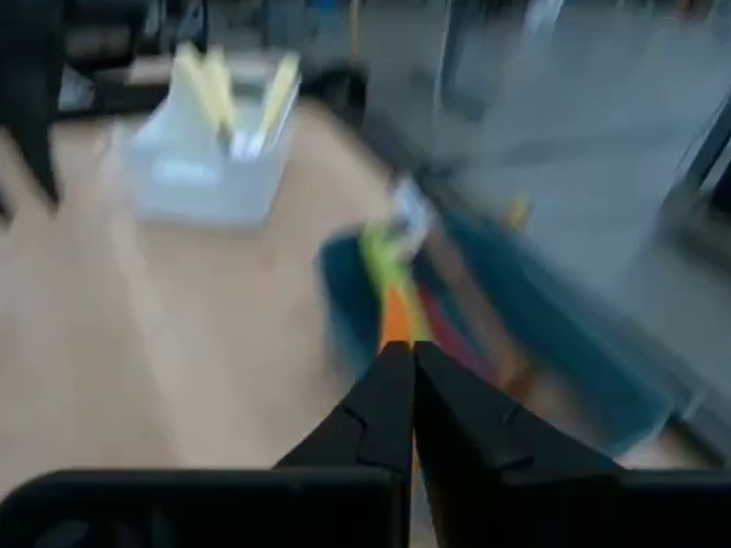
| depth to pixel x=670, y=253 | 2.2 metres |
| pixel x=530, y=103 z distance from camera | 3.3 metres |
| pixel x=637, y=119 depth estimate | 3.3 metres |
